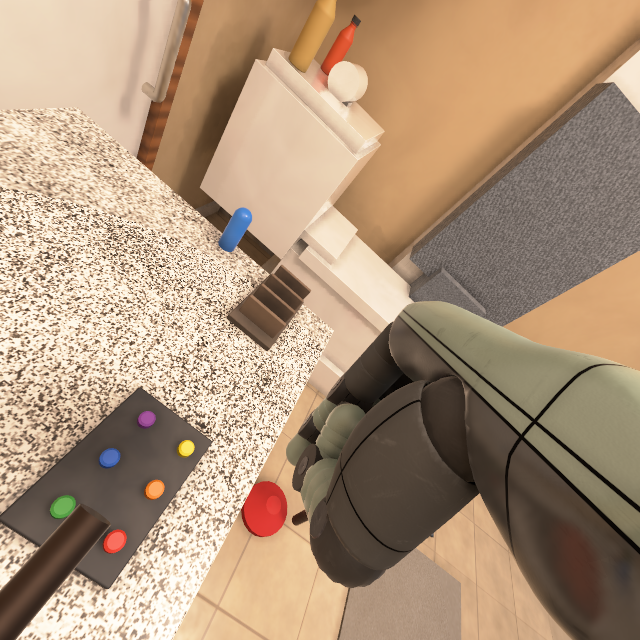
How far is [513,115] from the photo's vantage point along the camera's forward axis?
130.8cm

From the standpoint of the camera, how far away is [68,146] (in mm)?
480

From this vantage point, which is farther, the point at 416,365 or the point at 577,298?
the point at 577,298

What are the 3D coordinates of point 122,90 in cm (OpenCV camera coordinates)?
(-47.0, -54.6, 76.2)

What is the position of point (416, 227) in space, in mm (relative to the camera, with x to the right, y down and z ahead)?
(505, -484, 1677)

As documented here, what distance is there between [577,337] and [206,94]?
2070mm

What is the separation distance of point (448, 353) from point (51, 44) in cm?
86.7

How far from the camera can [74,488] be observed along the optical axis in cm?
27.1

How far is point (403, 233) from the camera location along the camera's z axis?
1.716 m

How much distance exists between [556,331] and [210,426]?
6.405 feet

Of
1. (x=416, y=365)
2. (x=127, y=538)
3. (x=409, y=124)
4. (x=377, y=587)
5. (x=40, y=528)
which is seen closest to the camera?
(x=416, y=365)

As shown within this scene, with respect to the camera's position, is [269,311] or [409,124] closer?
[269,311]

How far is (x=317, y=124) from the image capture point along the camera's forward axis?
3.349 ft

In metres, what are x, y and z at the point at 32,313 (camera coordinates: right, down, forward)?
(-0.300, -0.007, 0.334)

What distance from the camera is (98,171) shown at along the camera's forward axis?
0.488 m

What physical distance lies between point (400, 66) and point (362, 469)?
5.575 feet

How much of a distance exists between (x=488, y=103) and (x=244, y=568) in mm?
1973

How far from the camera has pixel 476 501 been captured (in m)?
1.950

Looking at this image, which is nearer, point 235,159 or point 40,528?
point 40,528

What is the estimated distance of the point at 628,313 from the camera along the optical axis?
1566 millimetres

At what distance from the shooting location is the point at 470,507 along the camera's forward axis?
1888 millimetres

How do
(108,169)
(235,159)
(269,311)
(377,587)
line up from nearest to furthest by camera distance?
(269,311) < (108,169) < (235,159) < (377,587)

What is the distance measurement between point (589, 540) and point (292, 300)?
1.613 ft
